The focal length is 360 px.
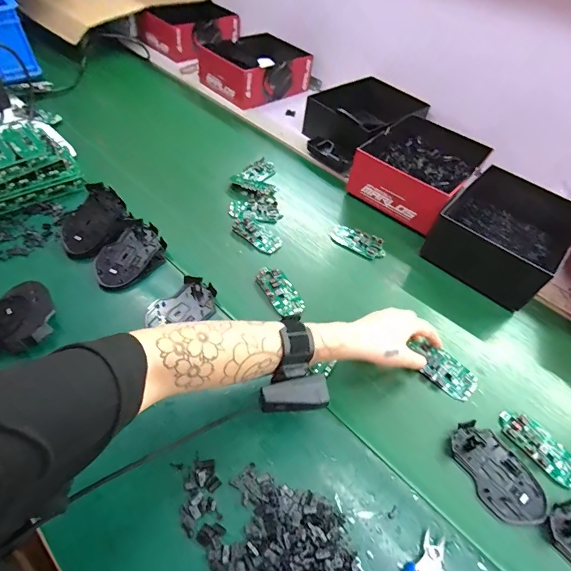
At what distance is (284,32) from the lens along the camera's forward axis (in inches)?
49.25

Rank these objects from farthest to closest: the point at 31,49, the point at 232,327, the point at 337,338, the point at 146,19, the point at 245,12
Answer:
the point at 245,12 → the point at 146,19 → the point at 31,49 → the point at 337,338 → the point at 232,327

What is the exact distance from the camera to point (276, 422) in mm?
427

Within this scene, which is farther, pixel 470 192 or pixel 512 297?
pixel 470 192

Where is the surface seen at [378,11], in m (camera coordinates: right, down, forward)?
(0.284, -0.839, 1.129)

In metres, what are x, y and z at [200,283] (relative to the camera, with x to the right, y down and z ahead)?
(-0.127, -0.002, 0.537)

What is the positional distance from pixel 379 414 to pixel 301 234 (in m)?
0.329

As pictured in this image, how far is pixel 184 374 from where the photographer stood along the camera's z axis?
32.5 cm

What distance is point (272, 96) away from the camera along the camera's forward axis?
948 millimetres

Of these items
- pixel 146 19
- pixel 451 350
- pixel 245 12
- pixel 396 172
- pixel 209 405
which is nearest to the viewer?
pixel 209 405

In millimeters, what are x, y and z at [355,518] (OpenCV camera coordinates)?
(74, 247, 378)

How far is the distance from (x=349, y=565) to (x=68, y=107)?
3.619 ft

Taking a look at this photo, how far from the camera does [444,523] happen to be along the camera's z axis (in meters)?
0.381

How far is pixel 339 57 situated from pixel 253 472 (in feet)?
4.307

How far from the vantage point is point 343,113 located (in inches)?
30.82

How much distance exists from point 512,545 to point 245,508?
0.290 m

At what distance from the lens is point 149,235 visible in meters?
0.564

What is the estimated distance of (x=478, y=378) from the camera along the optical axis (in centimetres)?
49.9

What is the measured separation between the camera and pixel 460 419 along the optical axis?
45.9cm

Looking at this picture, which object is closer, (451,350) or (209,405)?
(209,405)

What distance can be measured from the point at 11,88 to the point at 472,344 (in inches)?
42.79

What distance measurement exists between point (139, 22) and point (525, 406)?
1.300m

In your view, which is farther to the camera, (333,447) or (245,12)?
(245,12)
